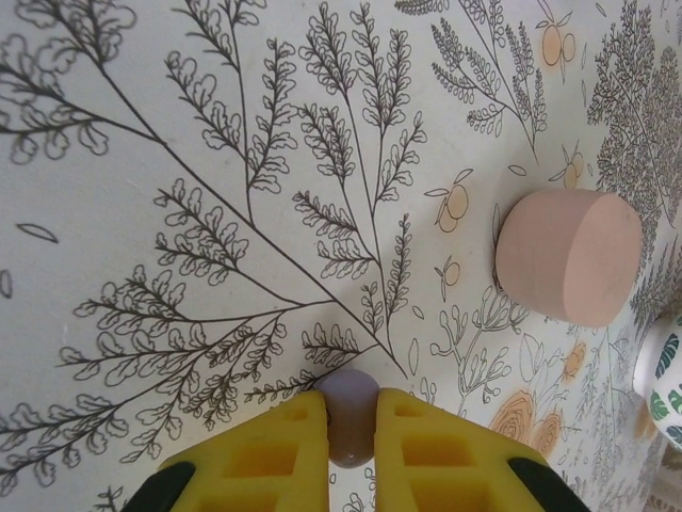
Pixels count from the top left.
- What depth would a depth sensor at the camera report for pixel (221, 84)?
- Pixel (221, 84) is at a depth of 68 mm.
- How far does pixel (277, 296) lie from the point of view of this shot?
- The range from the camera to pixel (277, 296) is 84 mm.
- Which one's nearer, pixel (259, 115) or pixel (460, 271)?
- In this photo, of pixel (259, 115) and pixel (460, 271), the one closer to the camera is pixel (259, 115).
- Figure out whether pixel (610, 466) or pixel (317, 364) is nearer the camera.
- In the comparison between pixel (317, 364) and pixel (610, 466), the closer to the camera is pixel (317, 364).
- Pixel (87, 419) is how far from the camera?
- From where the picture was taken, pixel (87, 419) is about 66 mm away.
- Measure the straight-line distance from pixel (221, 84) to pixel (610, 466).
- The vector from pixel (221, 84) to pixel (610, 466) has a length of 334 mm.
